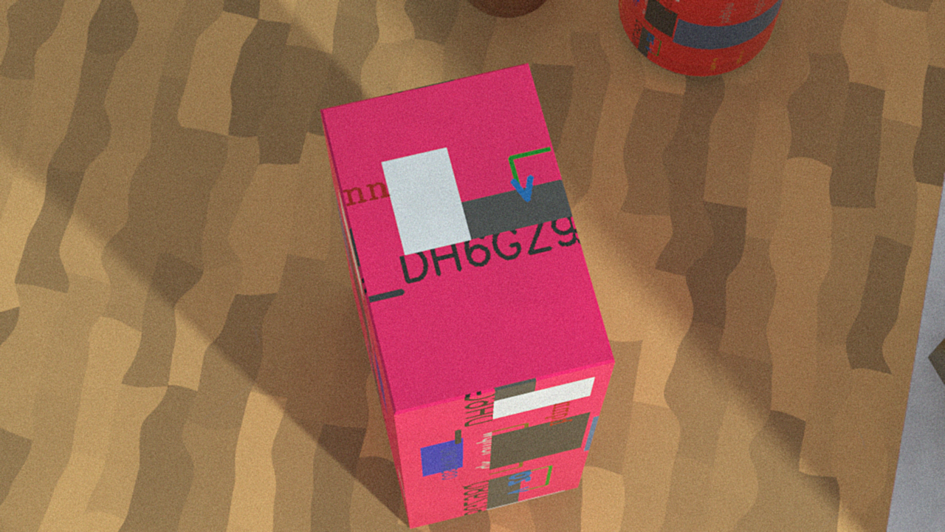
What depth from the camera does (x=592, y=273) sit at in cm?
67.8

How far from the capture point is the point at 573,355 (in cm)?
49.2

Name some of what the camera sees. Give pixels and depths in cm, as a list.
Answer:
- box (469, 291): 49.9 cm

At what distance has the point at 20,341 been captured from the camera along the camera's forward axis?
0.667 metres

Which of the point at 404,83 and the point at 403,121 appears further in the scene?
the point at 404,83

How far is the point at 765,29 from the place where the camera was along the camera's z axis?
68.6 centimetres

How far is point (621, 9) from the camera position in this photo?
70.6 cm

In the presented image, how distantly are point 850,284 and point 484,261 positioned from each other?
0.751 feet

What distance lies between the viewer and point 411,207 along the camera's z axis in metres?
0.507

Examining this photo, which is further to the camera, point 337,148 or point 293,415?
point 293,415

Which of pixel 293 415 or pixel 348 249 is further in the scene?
pixel 293 415

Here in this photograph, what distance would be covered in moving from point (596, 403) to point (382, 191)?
9.5 cm

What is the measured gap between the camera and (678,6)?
0.654 m

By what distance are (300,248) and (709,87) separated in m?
0.181

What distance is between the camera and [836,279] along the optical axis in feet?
2.224

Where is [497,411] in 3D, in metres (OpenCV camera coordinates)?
(0.007, 0.044, 0.512)

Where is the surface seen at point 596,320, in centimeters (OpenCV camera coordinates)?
(3.6, 1.6, 49.6)

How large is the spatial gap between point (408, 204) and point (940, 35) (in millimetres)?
309
